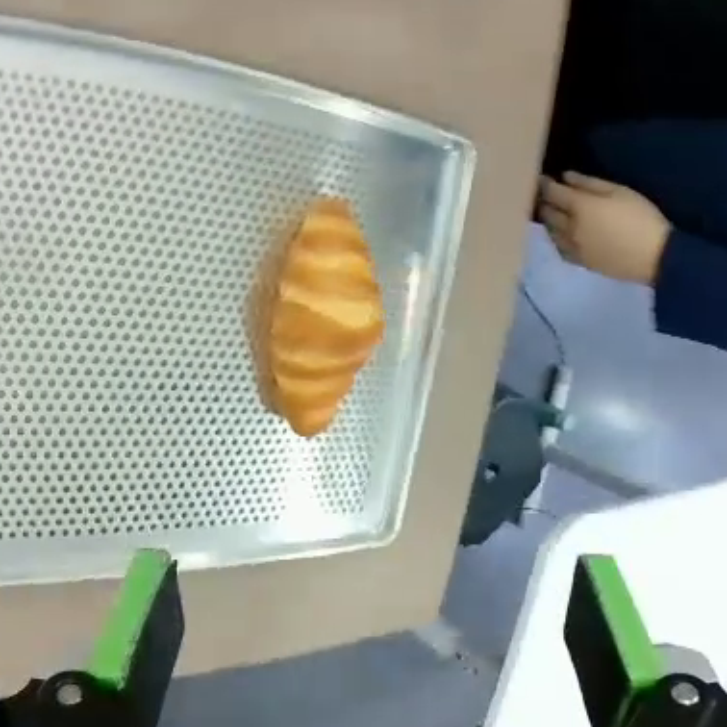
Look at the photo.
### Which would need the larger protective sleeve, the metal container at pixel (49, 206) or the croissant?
The metal container.

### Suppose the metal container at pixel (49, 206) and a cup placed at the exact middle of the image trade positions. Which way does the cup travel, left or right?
Left.

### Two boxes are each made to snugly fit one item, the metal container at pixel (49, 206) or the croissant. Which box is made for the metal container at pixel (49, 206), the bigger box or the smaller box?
The bigger box.

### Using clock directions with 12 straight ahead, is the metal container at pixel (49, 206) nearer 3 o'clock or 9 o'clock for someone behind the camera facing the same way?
9 o'clock.

